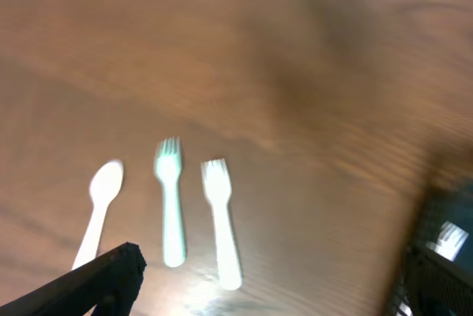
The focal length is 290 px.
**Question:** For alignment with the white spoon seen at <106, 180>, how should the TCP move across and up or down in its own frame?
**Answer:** 21.0 centimetres to the left; 11.3 centimetres down.

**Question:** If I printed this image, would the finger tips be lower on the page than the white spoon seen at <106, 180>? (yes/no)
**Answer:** Yes.

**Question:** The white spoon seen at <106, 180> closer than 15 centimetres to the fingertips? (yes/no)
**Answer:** No.

